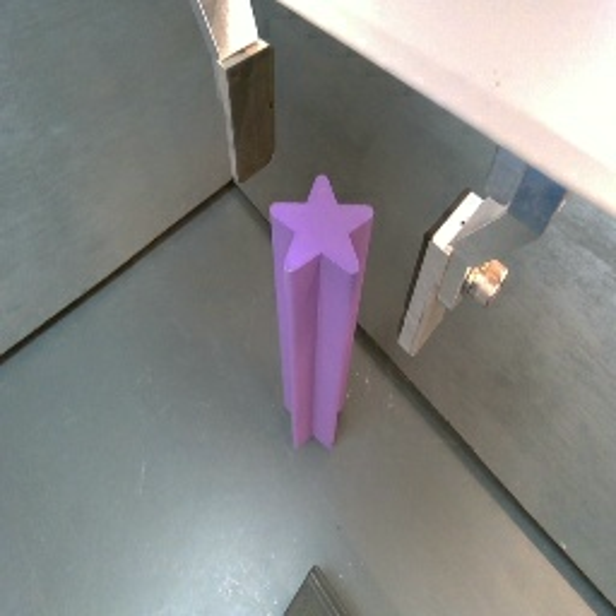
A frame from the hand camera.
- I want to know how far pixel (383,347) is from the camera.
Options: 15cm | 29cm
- 29cm
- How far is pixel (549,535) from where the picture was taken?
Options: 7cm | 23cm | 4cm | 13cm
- 23cm
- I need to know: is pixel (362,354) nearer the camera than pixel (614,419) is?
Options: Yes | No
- No
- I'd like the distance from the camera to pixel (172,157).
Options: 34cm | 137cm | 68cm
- 34cm
